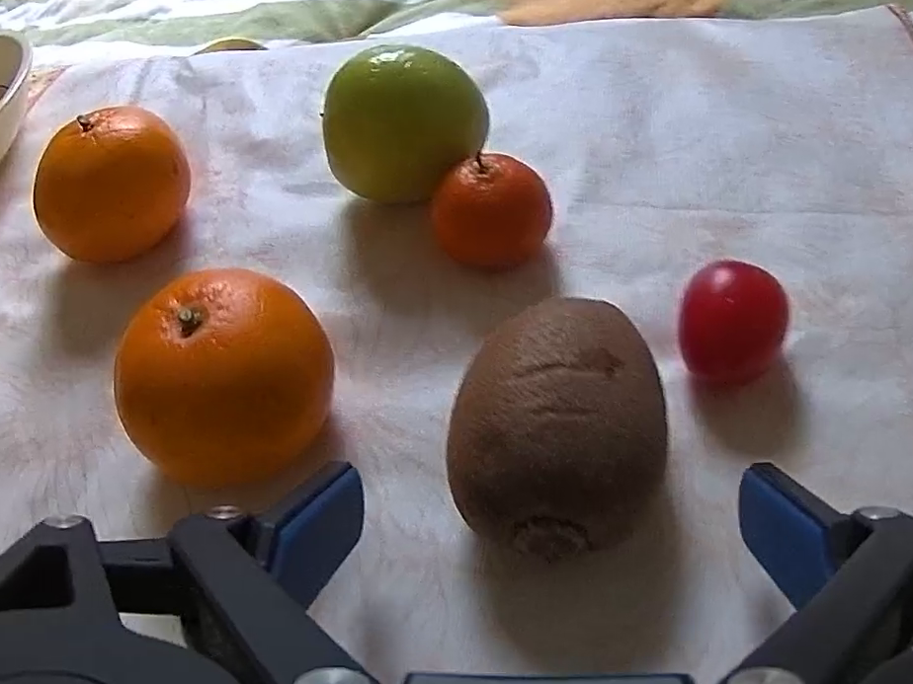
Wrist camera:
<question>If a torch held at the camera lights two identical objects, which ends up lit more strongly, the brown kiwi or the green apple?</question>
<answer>the brown kiwi</answer>
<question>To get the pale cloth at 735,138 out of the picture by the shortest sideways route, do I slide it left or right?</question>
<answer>right</answer>
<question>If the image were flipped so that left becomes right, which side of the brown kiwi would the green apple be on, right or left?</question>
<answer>right</answer>
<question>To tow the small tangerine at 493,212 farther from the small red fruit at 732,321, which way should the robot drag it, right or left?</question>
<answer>left</answer>
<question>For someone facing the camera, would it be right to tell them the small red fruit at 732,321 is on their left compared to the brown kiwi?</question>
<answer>yes</answer>
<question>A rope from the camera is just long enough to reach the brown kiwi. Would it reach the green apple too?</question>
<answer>no</answer>
